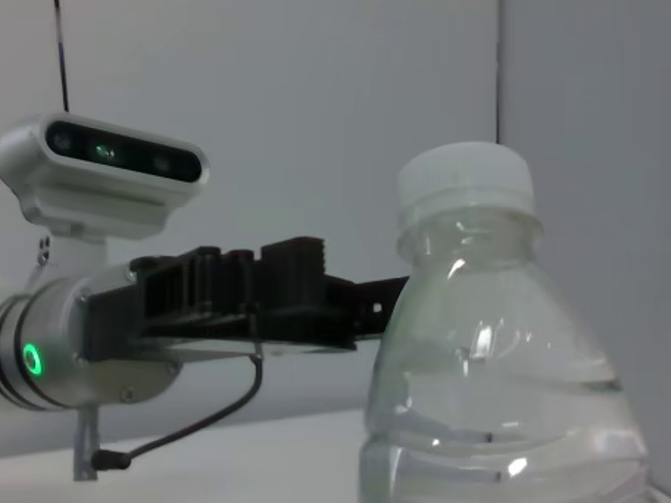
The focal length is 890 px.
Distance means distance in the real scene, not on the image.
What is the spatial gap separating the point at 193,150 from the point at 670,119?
15.48 inches

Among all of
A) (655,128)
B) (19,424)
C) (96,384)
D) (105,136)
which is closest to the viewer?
(96,384)

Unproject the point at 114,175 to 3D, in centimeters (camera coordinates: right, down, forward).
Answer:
(-9.3, -3.2, 37.0)

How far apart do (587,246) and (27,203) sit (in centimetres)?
53.0

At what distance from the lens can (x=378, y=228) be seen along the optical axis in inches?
34.31

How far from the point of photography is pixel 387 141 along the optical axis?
33.69 inches

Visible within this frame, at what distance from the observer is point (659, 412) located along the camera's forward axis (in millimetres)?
698

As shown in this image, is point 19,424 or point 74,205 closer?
point 74,205

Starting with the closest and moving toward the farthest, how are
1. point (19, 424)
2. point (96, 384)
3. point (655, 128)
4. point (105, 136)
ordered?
point (96, 384), point (105, 136), point (655, 128), point (19, 424)

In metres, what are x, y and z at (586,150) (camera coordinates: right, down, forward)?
(0.210, -0.085, 0.760)

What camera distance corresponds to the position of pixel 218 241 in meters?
0.834

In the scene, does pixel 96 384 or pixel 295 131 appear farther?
pixel 295 131

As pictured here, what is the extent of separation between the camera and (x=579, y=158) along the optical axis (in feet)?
2.530

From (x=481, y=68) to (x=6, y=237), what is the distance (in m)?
0.470

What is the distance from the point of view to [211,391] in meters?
0.860

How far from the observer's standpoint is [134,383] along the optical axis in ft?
1.013

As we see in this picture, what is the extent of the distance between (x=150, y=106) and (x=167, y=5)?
9.0cm

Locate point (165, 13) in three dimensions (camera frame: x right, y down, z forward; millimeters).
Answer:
(-149, -208, 772)

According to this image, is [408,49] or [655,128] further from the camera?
[408,49]

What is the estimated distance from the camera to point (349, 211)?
33.86 inches

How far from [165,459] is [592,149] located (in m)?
0.444

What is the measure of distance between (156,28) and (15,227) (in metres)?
0.216

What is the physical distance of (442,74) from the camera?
2.809 feet
